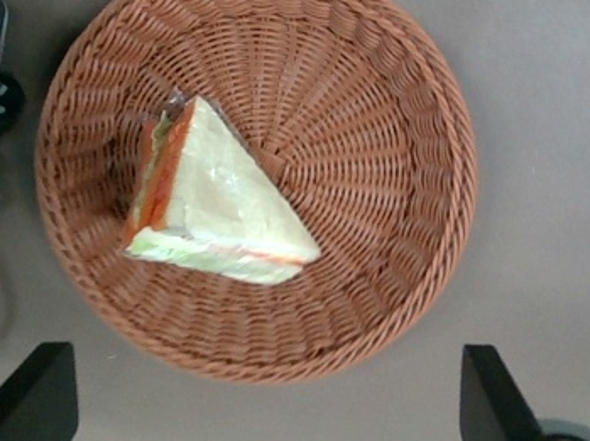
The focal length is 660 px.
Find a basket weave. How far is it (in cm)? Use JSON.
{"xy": [335, 85], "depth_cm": 45.8}
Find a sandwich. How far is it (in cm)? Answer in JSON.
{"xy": [207, 212], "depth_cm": 38.4}
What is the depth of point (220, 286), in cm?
49.4
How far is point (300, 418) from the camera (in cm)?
52.8
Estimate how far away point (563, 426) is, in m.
0.52
